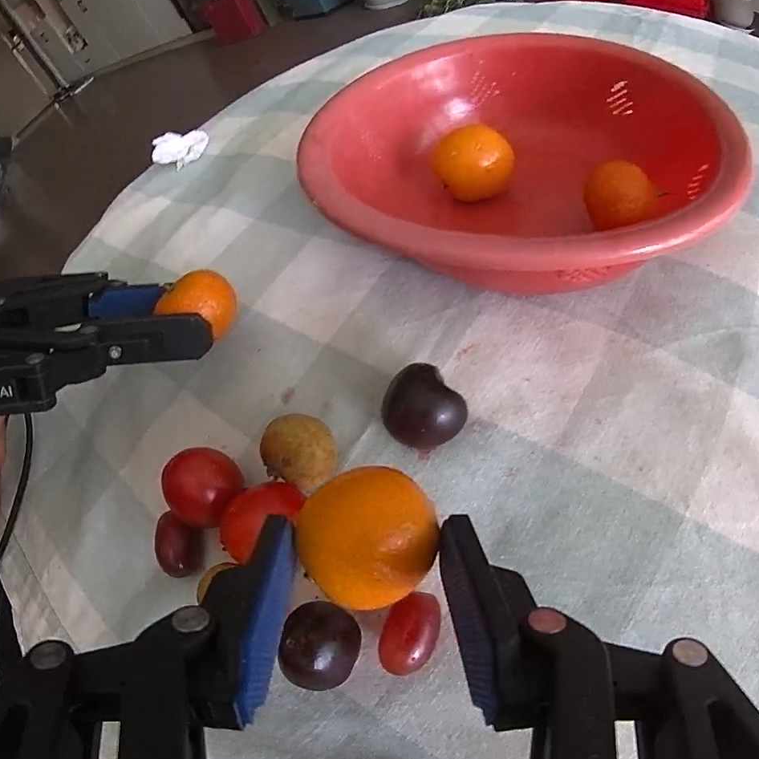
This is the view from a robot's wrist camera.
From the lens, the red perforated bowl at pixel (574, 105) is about 0.219m away.
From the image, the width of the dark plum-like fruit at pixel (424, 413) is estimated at 0.029m.
